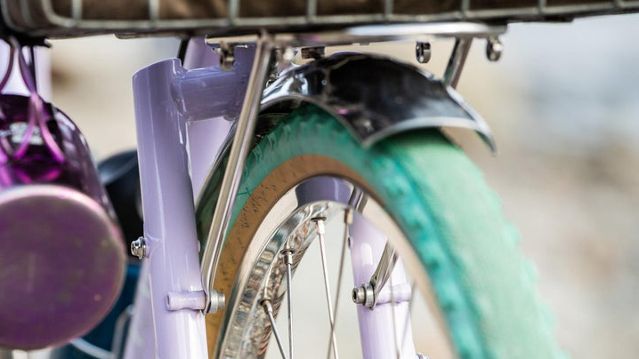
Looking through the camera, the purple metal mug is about 69.8 centimeters away.
